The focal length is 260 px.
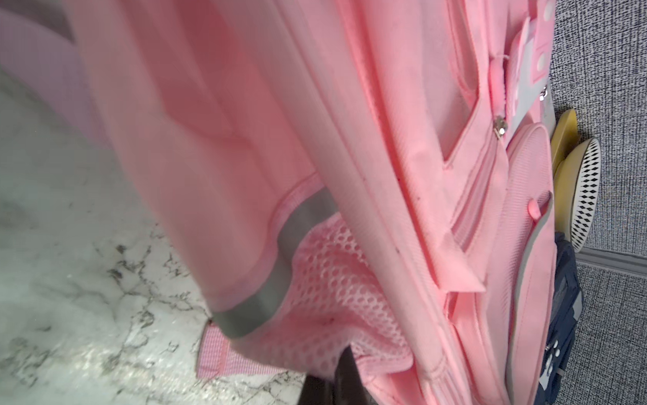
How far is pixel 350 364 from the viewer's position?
0.255 feet

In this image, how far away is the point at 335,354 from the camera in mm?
79

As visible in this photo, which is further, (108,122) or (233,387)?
(233,387)

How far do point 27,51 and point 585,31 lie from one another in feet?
1.95

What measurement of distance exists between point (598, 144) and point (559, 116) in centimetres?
8.7

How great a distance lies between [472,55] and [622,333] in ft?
2.91

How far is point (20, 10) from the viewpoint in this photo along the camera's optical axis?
8.3 cm

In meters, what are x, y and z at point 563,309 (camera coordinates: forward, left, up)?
(0.441, -0.408, -0.170)

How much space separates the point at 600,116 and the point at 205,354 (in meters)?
0.67

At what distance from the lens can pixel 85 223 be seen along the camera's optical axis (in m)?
0.10

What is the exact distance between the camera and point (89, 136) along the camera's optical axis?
0.10 m

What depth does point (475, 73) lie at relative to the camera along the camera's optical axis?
0.15m

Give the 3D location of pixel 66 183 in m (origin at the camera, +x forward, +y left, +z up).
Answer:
(0.095, 0.096, 0.007)

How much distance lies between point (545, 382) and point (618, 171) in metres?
0.41

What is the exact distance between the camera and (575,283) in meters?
0.46

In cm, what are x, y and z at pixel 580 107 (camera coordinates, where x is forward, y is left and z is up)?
(45.8, -46.0, 16.0)

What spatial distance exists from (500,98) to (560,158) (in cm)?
41.5

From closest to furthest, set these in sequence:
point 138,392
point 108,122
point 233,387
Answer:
point 108,122 < point 138,392 < point 233,387

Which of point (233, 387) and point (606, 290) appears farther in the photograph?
point (606, 290)

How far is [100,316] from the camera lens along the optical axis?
107mm

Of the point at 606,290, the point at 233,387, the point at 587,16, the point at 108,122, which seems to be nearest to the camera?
the point at 108,122

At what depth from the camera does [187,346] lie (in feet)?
0.42
